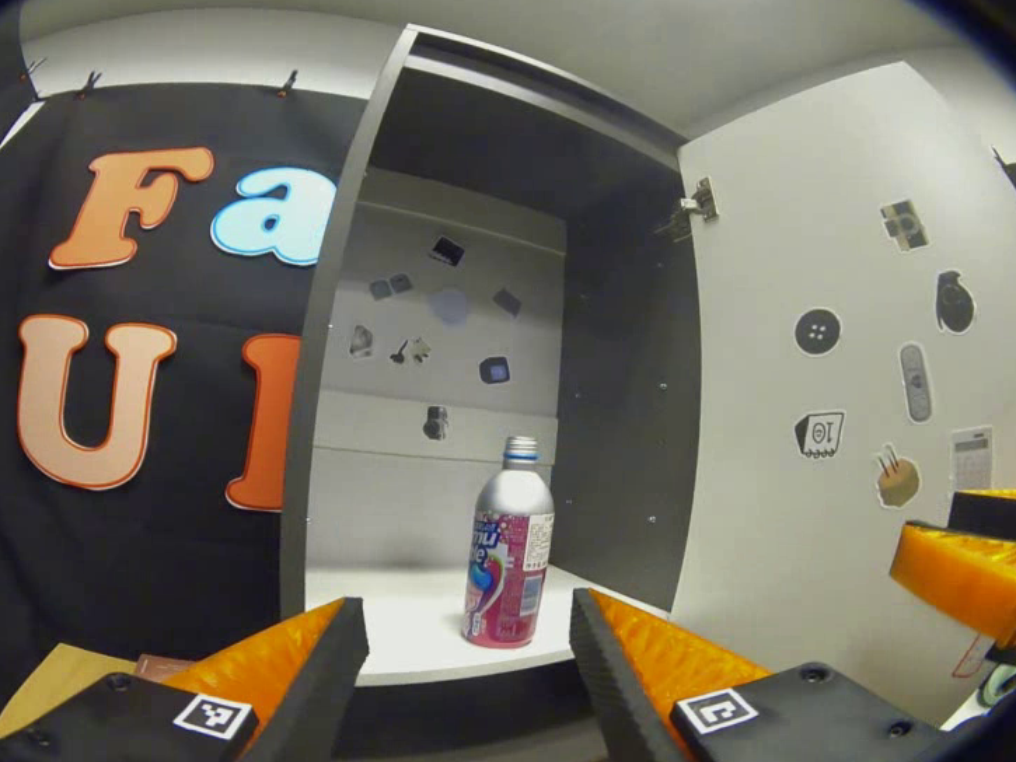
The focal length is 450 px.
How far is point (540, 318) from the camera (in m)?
0.66
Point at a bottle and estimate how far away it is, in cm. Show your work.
Pixel: (509, 546)
Endpoints: (470, 539), (550, 548)
Size in pixels = sqrt((550 - 470)^2 + (548 - 539)^2) = 81 px
Physical size ≈ 6.3 cm
Depth = focal length * physical size / size in pixels = 450 * 6.3 / 81 = 35.0 cm
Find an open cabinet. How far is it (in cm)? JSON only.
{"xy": [353, 350], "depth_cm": 55.4}
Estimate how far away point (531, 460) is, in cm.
34.9
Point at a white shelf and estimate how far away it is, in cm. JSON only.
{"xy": [411, 631], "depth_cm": 33.3}
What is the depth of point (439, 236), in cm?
60.6
